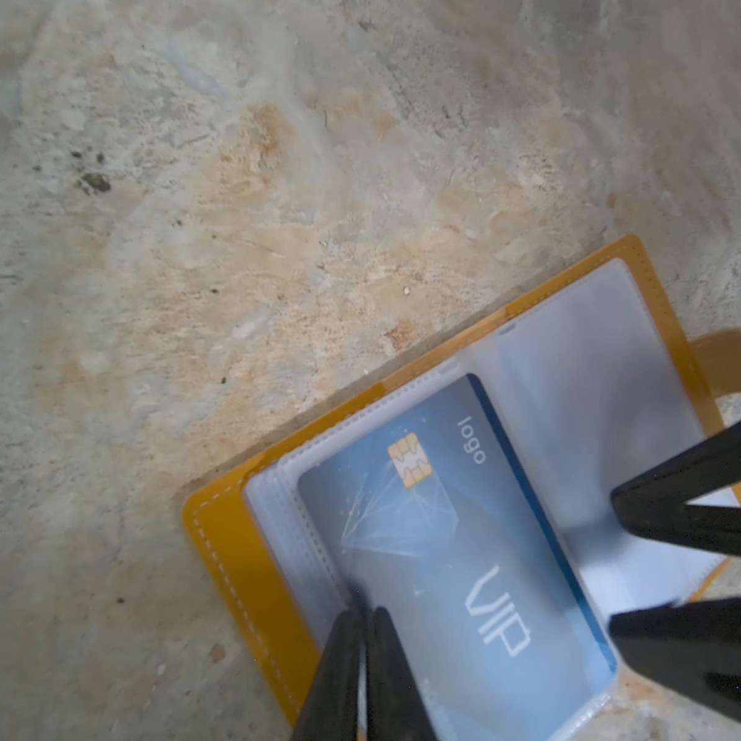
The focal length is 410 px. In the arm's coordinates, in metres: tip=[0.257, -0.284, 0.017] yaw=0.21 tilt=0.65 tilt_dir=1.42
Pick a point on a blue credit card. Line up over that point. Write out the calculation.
Blue credit card: pixel (428, 518)
Going straight down, the gripper lands at: (343, 613)
Offset right in the image ~ 0.018 m
Offset up in the image ~ 0.023 m
Image right, in the arm's axes = (cos(yaw), sin(yaw)) = (cos(0.21), sin(0.21)) = (0.978, 0.208)
Image up, in the arm's axes = (-sin(yaw), cos(yaw)) = (-0.208, 0.978)
Move = offset right * image right + offset up * image up = 0.018 * (0.978, 0.208) + 0.023 * (-0.208, 0.978) = (0.013, 0.026) m
New position = tip + move = (0.257, -0.284) + (0.013, 0.026) = (0.270, -0.258) m
Distance to move = sqrt(0.013**2 + 0.026**2) = 0.029 m
Lined up before moving (within 0.02 m)? 0.029 >= 0.02, so no
